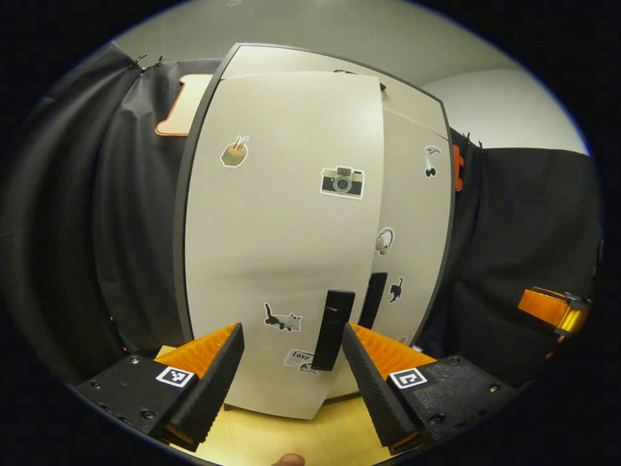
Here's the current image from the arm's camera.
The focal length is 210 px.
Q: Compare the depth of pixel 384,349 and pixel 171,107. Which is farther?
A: pixel 171,107
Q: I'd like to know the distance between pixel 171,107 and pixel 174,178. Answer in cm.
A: 32.0
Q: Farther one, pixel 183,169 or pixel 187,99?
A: pixel 187,99
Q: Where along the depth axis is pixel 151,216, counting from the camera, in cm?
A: 51.9
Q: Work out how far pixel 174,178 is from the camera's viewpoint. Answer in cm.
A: 53.2
